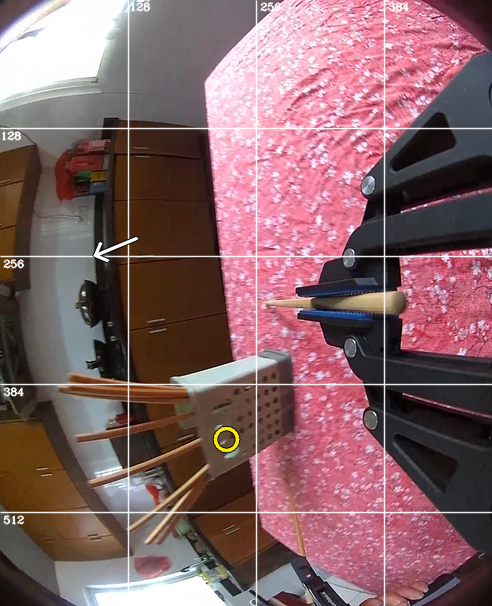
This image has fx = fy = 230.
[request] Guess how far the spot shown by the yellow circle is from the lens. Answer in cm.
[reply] 23.5 cm
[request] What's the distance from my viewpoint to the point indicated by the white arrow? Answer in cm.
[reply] 154.3 cm
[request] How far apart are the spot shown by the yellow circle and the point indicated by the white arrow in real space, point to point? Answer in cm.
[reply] 183.0 cm
